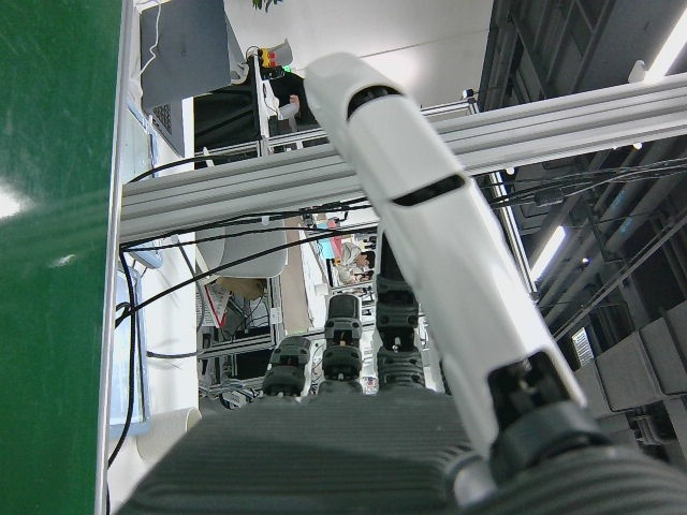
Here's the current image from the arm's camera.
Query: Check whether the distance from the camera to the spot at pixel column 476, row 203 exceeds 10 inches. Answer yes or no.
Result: no
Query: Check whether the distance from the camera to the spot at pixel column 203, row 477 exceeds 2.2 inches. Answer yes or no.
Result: yes
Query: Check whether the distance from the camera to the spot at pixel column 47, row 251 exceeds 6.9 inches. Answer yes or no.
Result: yes
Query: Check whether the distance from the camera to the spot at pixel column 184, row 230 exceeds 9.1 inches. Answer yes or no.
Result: yes
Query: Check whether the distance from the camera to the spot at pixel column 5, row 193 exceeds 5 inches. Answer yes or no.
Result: yes
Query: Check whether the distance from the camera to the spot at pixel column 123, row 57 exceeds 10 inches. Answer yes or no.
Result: yes
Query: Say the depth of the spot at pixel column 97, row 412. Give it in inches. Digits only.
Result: 12.4
